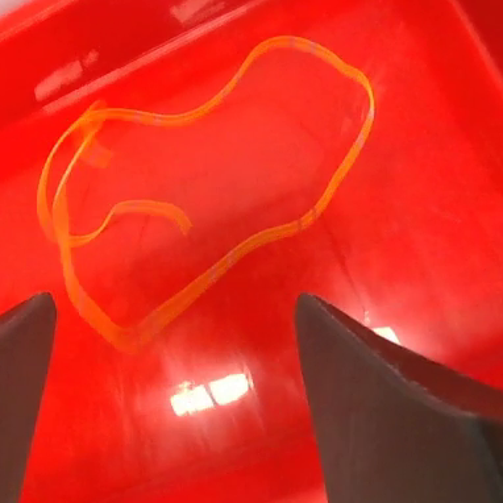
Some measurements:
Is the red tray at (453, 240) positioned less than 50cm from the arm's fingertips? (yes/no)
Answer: Yes
